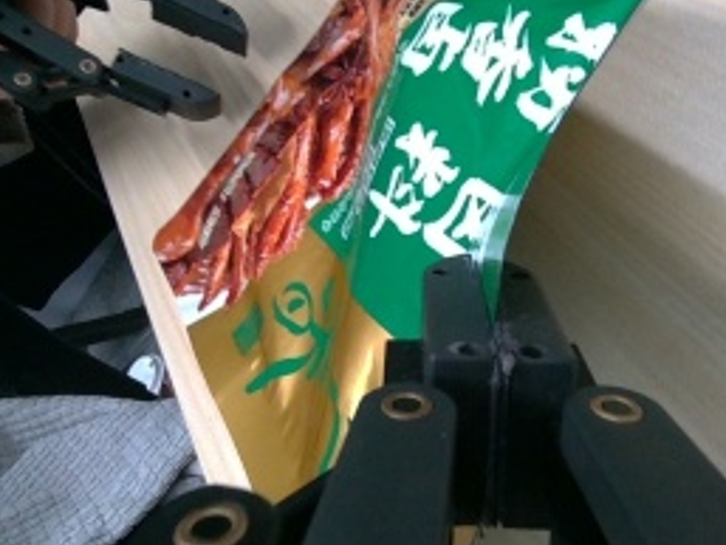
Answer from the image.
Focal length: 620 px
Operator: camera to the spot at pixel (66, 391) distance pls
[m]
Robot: 0.458 metres
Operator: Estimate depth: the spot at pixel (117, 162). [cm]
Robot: 33.9 centimetres
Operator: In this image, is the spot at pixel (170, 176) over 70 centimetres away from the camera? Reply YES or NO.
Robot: NO
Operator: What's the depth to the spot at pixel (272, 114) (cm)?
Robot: 24.3 centimetres
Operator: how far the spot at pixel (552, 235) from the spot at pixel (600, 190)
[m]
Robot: 0.018 metres
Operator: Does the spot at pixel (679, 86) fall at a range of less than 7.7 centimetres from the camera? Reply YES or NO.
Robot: NO
